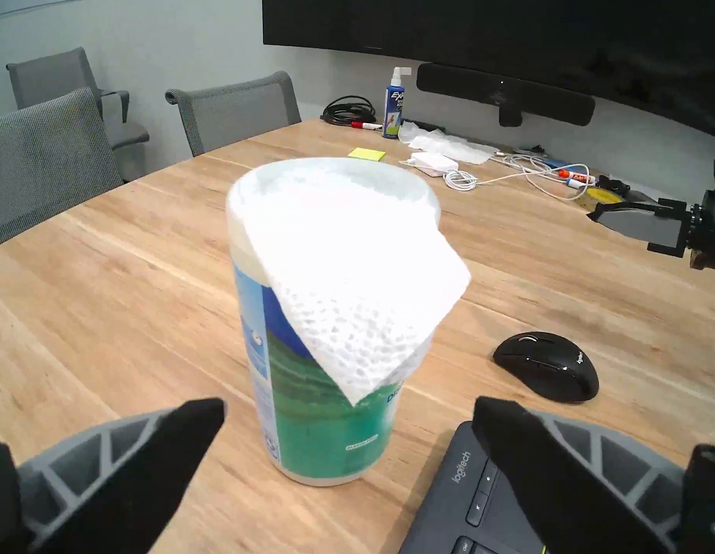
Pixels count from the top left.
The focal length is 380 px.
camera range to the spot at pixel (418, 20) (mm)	981
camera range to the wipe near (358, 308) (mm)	141
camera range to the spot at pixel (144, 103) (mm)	1887
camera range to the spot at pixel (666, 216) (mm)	299
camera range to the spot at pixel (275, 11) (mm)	1161
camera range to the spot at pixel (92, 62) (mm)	1945
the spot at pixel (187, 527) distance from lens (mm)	232
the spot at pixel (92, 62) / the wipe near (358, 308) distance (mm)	2702
